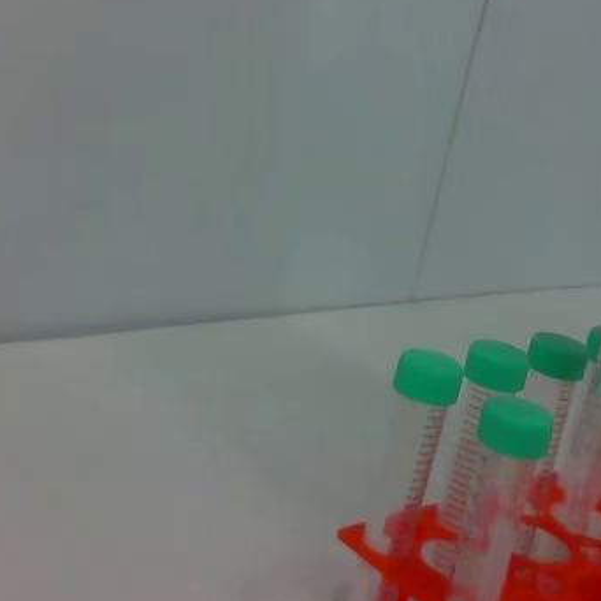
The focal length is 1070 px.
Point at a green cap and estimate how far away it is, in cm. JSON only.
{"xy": [517, 429], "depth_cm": 30.4}
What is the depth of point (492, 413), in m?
0.309
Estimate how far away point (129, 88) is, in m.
0.573
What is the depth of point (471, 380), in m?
0.358
